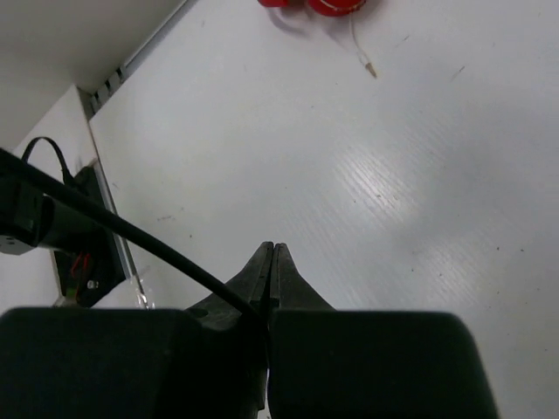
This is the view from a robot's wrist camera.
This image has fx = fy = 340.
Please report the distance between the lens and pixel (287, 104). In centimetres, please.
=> Somewhere near 36.1cm.
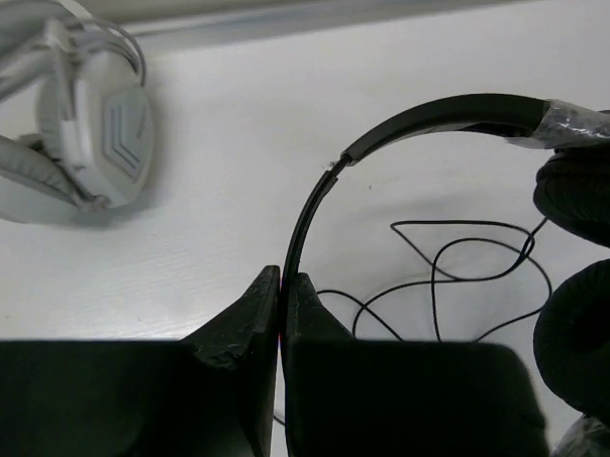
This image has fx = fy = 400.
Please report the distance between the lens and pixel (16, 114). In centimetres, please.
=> Somewhere near 28.0cm.
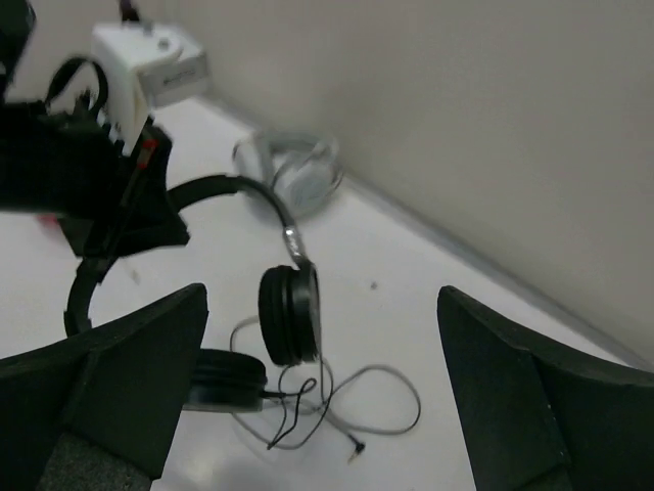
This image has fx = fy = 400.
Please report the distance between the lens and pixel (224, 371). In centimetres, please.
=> Somewhere near 25.1cm.
